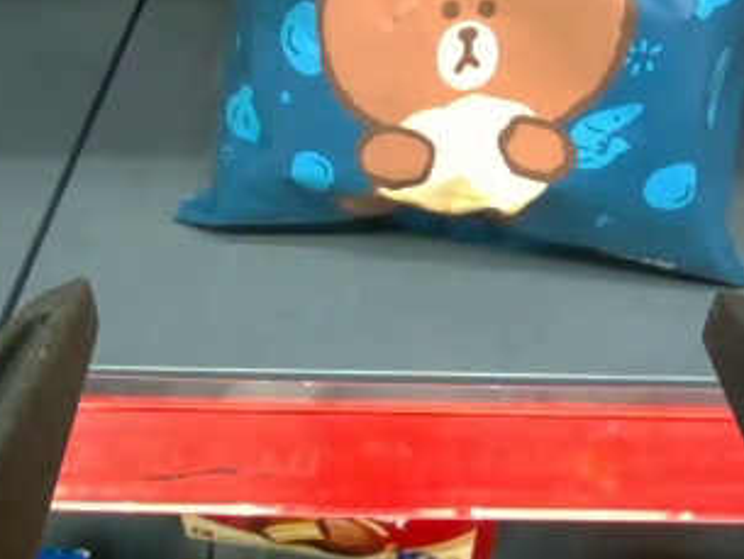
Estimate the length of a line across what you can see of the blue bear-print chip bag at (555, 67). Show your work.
Actual size: about 16.3 cm
Edges: (235, 33), (742, 88)
Apparent size = sqrt((742 - 235)^2 + (88 - 33)^2) = 510 px
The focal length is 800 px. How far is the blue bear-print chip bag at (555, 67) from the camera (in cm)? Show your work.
Distance = focal length * actual size / apparent size = 800 * 16.3 / 510 = 25.6 cm
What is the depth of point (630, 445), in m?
0.27
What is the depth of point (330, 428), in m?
0.27
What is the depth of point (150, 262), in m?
0.31
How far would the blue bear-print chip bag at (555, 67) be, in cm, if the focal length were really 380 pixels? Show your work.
Distance = focal length * actual size / apparent size = 380 * 16.3 / 510 = 12.1 cm
